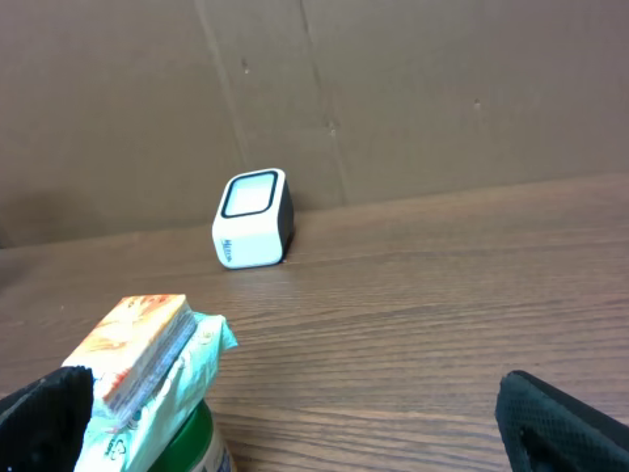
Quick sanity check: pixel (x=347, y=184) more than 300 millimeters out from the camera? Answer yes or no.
yes
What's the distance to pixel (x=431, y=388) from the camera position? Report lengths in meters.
0.314 meters, roughly.
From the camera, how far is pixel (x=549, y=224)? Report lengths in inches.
It's 18.7 inches away.
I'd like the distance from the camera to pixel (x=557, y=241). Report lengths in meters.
Estimated at 0.441 meters.
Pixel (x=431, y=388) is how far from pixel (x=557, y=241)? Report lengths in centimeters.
approx 23.1 centimeters
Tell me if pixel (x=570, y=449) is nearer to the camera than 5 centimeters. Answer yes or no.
no
